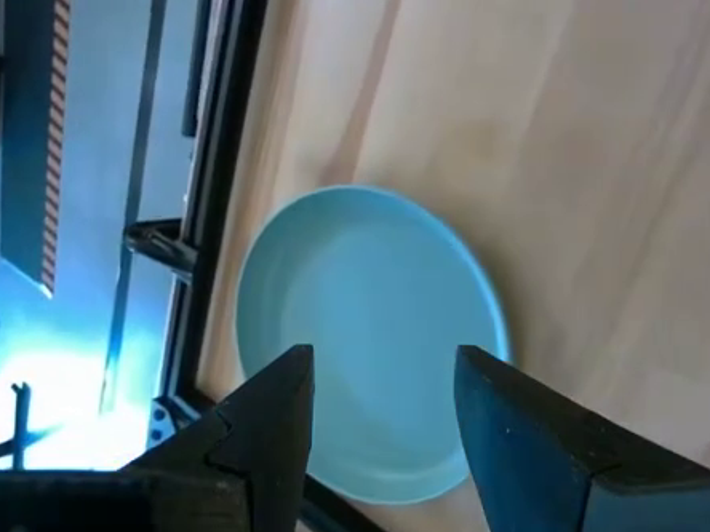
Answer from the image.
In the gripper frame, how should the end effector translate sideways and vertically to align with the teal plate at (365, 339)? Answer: 0.002 m to the right and 0.087 m down.
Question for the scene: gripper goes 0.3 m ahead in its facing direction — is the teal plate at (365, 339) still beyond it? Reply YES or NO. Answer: NO.
